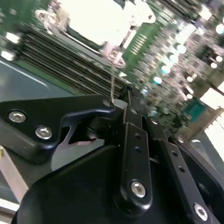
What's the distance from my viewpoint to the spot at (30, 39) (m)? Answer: About 0.196 m.
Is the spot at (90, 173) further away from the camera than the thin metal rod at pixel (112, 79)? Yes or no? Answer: no
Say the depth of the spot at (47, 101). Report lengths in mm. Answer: The depth is 93 mm.
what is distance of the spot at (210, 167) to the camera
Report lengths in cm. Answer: The spot at (210, 167) sits about 10.2 cm away.
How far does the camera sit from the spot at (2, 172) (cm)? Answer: About 7.8 cm from the camera.
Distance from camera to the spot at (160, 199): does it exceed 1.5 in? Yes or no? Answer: yes
